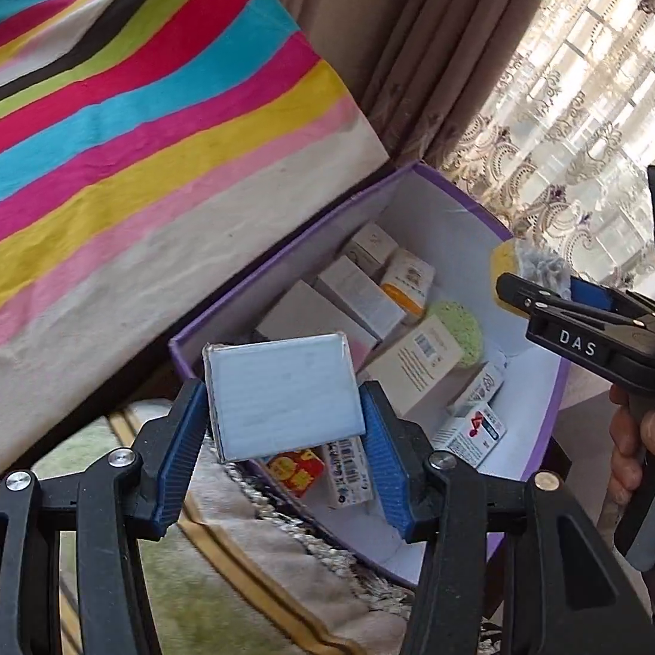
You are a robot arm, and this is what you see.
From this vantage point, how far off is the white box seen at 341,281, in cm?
Roughly 33.3 cm

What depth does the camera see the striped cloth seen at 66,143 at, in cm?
Roughly 25.6 cm

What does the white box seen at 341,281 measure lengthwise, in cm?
Roughly 8.3 cm

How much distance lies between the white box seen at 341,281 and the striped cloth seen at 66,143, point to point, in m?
Roughly 0.275 m

